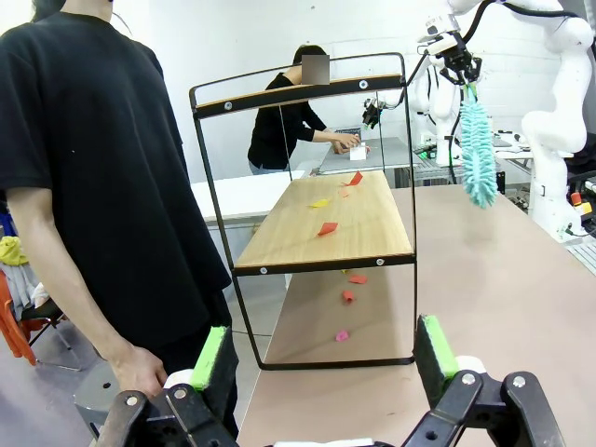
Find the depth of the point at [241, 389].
1.42 m.
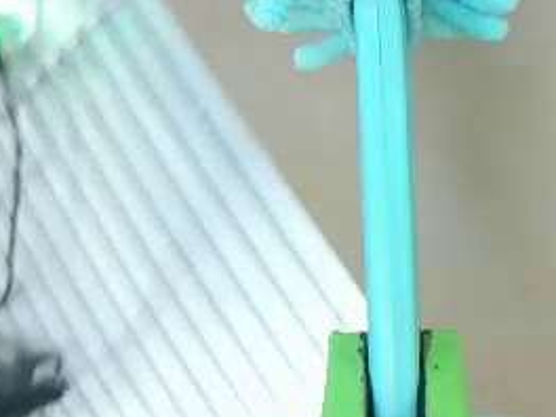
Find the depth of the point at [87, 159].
0.70 m.
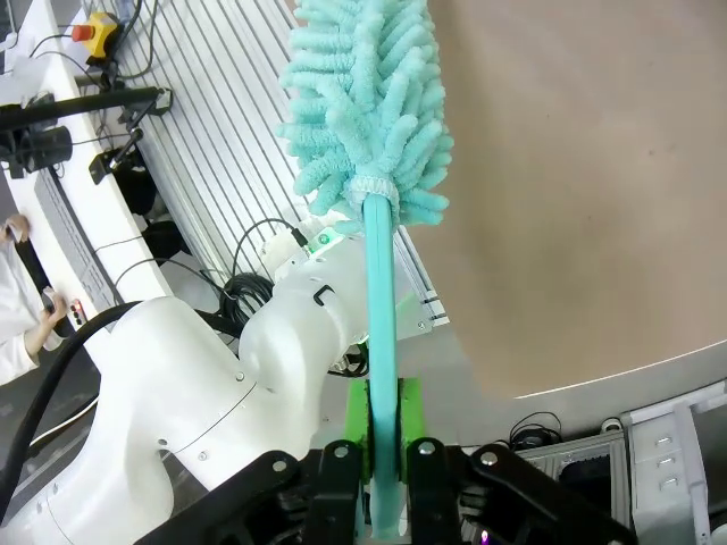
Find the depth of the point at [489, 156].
0.37 m.
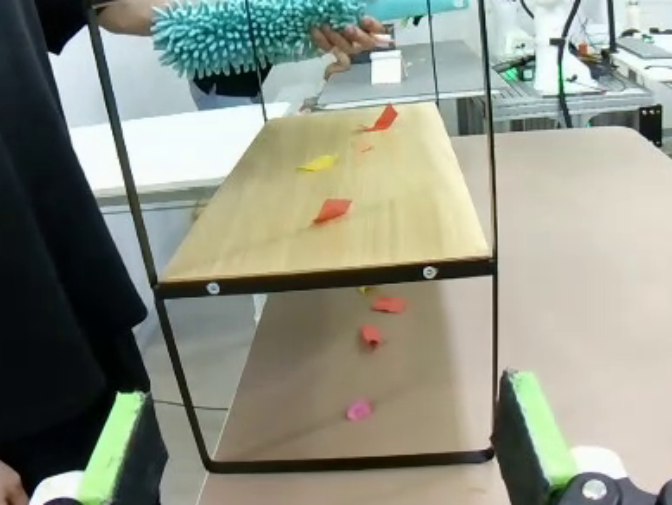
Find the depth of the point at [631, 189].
0.81 m.
